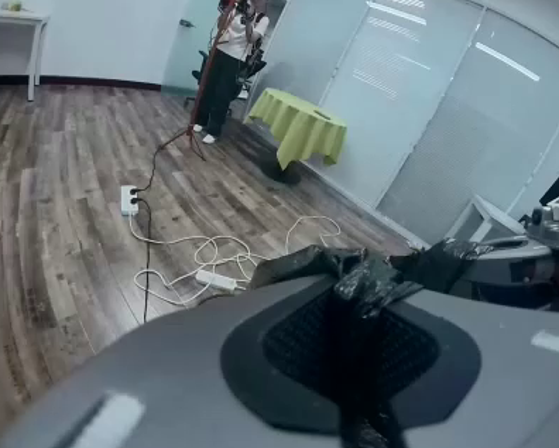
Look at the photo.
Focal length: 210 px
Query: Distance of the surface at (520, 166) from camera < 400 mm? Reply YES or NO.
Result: NO
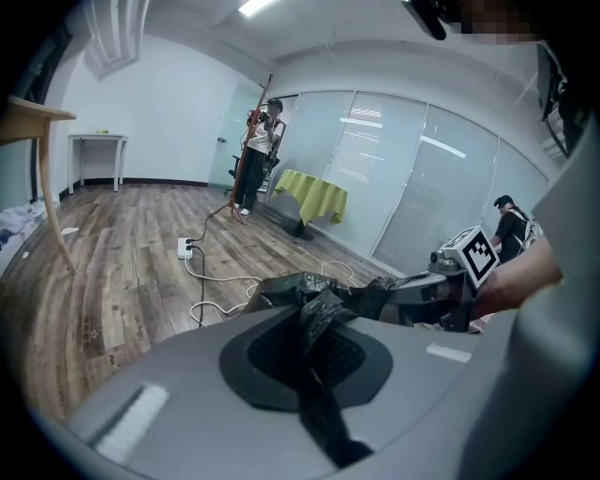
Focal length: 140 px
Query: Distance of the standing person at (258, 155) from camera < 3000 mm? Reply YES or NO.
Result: YES
